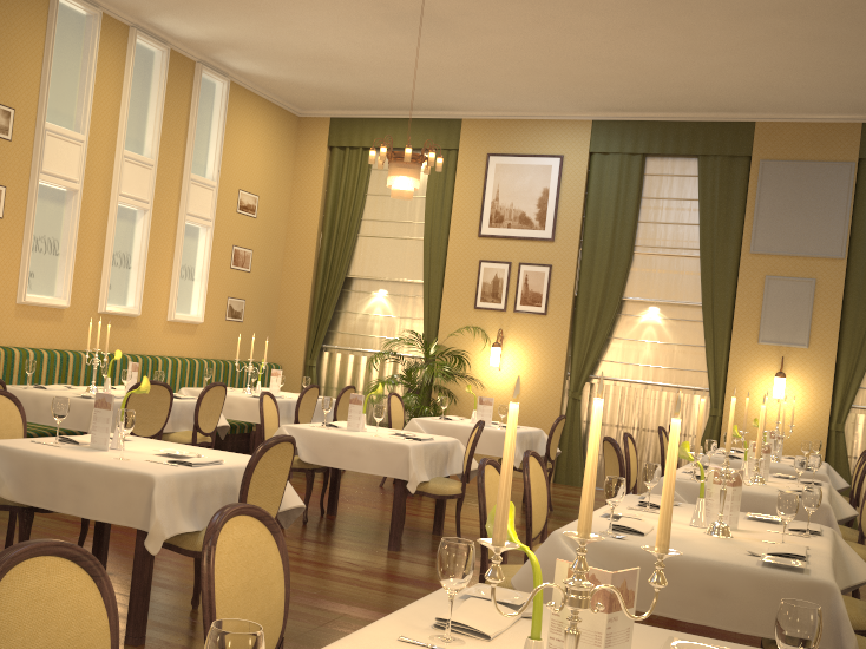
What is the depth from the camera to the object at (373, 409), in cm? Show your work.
Edge pixels: (375, 383), (377, 429)
Actual size across the view ≈ 34.9 cm
Size in pixels = √((377 - 375)² + (429 - 383)²) = 46 px
Focal length ≈ 1050 px
Depth = focal length · actual size / size in pixels = 1050 · 34.9 / 46 = 796.6 cm
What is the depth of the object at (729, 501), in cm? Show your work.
Edge pixels: (719, 468), (718, 535)
Actual size across the view ≈ 30.2 cm
Size in pixels = √((719 - 718)² + (535 - 468)²) = 67 px
Depth = focal length · actual size / size in pixels = 1050 · 30.2 / 67 = 473.3 cm
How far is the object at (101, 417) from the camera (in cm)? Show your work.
Edge pixels: (105, 391), (98, 449)
Actual size across the view ≈ 28.6 cm
Size in pixels = √((105 - 98)² + (449 - 391)²) = 58 px
Depth = focal length · actual size / size in pixels = 1050 · 28.6 / 58 = 517.8 cm
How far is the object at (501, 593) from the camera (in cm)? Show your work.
Edge pixels: (466, 589), (526, 600)
Actual size across the view ≈ 16.5 cm
Size in pixels = √((526 - 466)² + (600 - 589)²) = 61 px
Depth = focal length · actual size / size in pixels = 1050 · 16.5 / 61 = 284.0 cm
